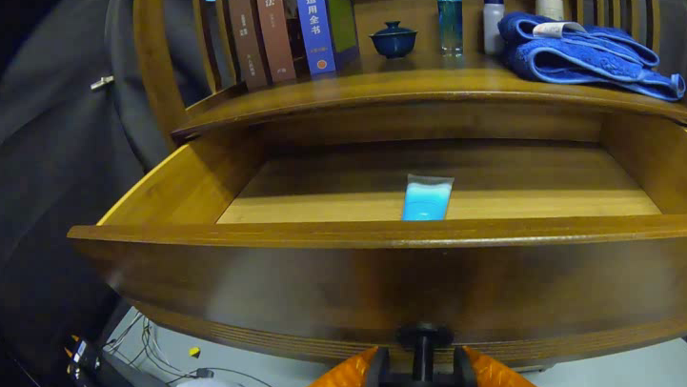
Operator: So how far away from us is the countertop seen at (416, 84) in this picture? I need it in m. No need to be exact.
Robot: Around 0.25 m.
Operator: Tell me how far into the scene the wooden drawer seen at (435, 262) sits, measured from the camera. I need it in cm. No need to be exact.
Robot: Around 10 cm.
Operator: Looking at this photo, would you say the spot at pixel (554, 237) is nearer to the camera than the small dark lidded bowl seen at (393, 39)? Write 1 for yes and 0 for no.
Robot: 1
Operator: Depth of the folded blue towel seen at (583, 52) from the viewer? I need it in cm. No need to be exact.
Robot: Around 19 cm.
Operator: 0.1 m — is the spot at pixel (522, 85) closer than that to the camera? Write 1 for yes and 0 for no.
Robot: 0
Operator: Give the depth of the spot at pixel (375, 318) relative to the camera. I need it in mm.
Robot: Around 122 mm.
